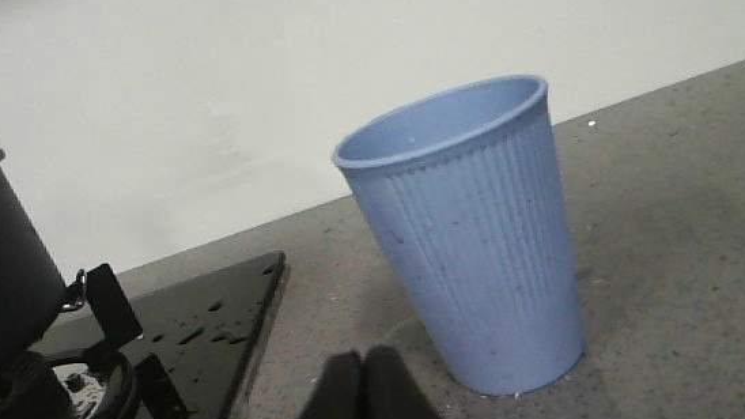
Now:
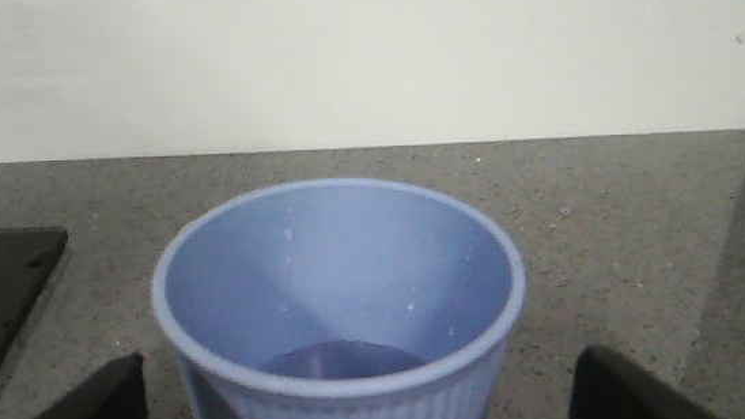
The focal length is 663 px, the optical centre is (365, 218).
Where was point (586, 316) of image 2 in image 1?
[693, 188]
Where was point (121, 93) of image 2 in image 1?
[298, 156]
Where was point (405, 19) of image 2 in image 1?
[493, 32]
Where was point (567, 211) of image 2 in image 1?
[673, 131]
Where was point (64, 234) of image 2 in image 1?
[282, 254]
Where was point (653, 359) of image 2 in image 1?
out of view
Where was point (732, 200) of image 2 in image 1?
out of view
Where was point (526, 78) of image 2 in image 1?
[612, 45]
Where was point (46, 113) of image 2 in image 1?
[252, 187]
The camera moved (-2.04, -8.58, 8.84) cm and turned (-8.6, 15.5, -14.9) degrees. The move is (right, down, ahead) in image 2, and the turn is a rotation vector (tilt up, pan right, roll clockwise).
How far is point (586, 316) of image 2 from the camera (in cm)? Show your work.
Same point in image 1: (693, 188)
Lens distortion: small
Without the rotation = (693, 188) rotated by (8.6, -15.5, 14.9) degrees = (504, 152)
Parallax in y = 152 - 316 = -164 px
Pixels from centre = 152 - 218 = -66 px
Depth = (focal length * move down - pixels from centre * move ahead) / parallax = (663 * (-8.58) - (-66) * 8.84) / (-164) = (-5688.54 - (-583.44)) / (-164) = -5105.1 / (-164) = 31.1 cm
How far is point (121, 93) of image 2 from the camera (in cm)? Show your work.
Same point in image 1: (298, 156)
Lens distortion: small
Without the rotation = (298, 156) rotated by (8.6, -15.5, 14.9) degrees = (138, 5)
Parallax in y = 5 - 93 = -88 px
Pixels from centre = 5 - 218 = -213 px
Depth = (focal length * move down - pixels from centre * move ahead) / parallax = (663 * (-8.58) - (-213) * 8.84) / (-88) = (-5688.54 - (-1882.92)) / (-88) = -3805.62 / (-88) = 43.2 cm
